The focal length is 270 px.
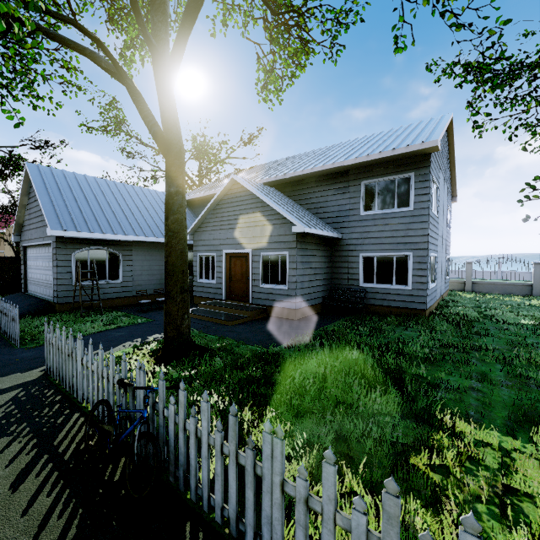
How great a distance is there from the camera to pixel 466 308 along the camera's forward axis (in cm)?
1219

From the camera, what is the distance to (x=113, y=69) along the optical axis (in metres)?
5.91

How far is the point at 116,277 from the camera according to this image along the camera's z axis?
12.8 meters

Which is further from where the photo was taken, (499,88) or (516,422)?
(499,88)

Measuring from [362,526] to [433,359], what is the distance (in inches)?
202

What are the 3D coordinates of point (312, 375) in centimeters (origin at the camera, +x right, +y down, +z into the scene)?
(83, 206, 524)

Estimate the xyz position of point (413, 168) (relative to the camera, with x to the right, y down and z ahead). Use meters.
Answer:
(5.39, -3.81, 10.12)

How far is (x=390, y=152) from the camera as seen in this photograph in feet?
33.0

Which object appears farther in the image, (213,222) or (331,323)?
(213,222)

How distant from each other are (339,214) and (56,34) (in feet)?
33.4

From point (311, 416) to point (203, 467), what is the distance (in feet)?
6.20

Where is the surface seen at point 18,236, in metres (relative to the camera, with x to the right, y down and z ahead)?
(-13.44, -1.78, 14.41)

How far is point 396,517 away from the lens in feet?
4.97

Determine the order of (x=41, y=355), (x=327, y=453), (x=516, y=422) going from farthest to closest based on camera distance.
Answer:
1. (x=41, y=355)
2. (x=516, y=422)
3. (x=327, y=453)

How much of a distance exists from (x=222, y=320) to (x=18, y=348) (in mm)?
5480

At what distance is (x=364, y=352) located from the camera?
20.3 ft

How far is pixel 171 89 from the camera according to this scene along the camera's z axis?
6133mm

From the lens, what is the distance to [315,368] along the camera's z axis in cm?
534

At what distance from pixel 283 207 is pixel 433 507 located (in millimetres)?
9176

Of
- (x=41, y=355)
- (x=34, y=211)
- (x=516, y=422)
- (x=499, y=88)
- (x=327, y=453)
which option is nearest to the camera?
(x=327, y=453)

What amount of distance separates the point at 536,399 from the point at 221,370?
17.4ft

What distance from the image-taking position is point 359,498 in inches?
64.9

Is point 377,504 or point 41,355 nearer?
point 377,504
